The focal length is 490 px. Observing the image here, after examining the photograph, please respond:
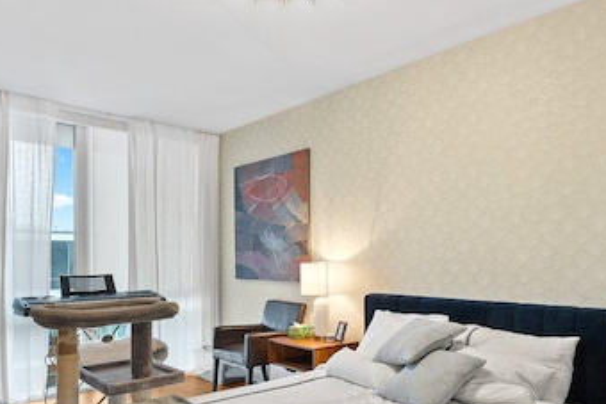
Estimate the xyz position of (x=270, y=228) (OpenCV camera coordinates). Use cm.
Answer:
(-31, 29, 491)

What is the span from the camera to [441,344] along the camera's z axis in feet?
8.19

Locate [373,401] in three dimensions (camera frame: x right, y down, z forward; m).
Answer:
(0.37, 1.03, 2.37)

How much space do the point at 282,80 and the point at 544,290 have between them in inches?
101

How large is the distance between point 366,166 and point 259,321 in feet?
6.80

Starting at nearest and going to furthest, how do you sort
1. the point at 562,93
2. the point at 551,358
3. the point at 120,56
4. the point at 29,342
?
the point at 551,358, the point at 562,93, the point at 120,56, the point at 29,342

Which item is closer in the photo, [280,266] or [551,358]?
[551,358]

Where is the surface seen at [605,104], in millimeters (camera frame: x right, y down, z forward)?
(1639, -521, 2579)

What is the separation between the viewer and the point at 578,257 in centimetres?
259

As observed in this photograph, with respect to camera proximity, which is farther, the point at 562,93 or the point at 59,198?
the point at 59,198

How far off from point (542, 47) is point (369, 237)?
1779mm

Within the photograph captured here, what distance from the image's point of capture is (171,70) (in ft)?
12.9

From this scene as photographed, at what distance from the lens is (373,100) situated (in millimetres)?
3950

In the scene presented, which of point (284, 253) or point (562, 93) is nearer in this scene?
point (562, 93)

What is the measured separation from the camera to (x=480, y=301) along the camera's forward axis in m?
2.98

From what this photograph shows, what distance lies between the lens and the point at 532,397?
214cm

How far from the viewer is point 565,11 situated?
281 cm

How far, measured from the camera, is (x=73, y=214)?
486 cm

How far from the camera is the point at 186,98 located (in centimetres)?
460

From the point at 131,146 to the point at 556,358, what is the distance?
4.33 metres

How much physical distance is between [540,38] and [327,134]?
192cm

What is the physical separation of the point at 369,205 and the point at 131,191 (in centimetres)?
255

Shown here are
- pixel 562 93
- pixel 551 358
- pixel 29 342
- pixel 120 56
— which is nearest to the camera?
pixel 551 358
